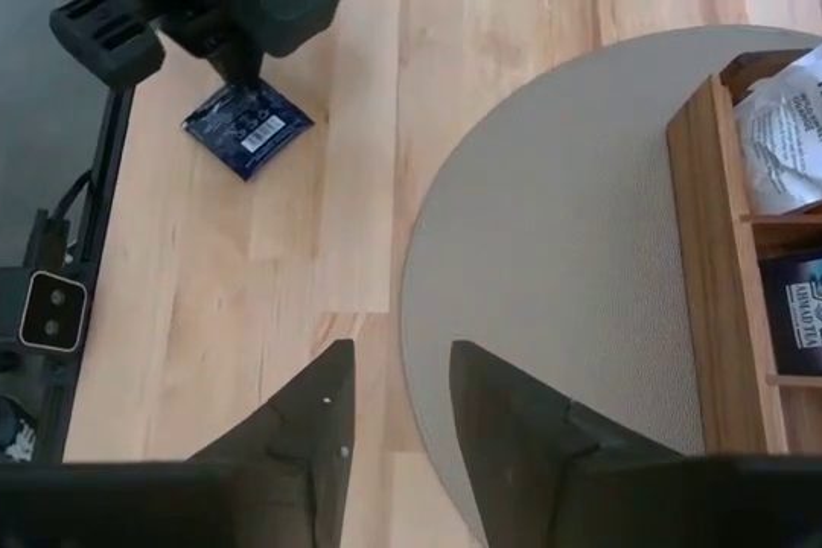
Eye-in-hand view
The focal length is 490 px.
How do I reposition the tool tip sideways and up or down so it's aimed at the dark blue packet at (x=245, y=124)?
Correction is 0.091 m left and 0.036 m up.
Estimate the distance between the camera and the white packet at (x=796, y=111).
Somewhere near 0.236 m.
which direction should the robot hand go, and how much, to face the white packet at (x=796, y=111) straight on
The offset is 0.200 m right and 0.048 m up.
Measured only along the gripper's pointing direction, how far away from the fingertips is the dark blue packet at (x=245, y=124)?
0.261 m.
